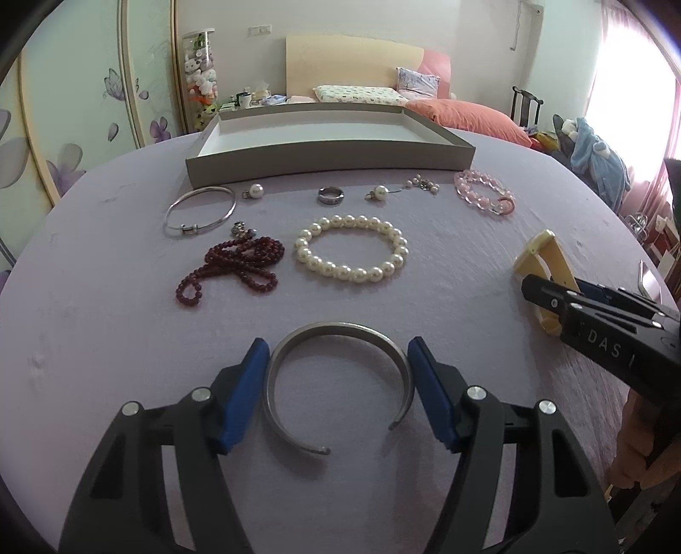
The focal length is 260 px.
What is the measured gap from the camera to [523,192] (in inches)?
10.91

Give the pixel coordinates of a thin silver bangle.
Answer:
[200, 211]

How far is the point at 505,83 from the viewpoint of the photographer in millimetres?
1866

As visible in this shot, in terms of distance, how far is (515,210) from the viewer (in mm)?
240

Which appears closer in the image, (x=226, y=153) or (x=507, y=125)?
(x=226, y=153)

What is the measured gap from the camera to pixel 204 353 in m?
0.120

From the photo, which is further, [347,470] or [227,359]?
[227,359]

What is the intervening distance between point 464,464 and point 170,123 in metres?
2.180

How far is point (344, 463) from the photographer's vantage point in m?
0.091

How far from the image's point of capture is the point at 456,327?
13.9 cm

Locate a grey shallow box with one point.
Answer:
(332, 160)

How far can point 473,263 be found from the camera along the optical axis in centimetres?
17.6

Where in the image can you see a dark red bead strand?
(232, 266)

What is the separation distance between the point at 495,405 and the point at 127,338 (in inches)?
7.29

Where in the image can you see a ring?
[331, 195]

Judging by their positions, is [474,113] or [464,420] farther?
[474,113]

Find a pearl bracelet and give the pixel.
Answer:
(352, 247)

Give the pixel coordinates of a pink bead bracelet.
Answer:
(483,192)

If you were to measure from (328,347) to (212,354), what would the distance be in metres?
0.061

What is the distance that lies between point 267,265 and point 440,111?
50.91 inches

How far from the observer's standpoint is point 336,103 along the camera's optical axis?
36.7 centimetres

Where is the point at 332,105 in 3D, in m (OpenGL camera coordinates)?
(-0.012, 0.288, -0.368)

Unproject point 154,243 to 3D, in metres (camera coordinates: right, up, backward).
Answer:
(-0.149, 0.028, -0.171)
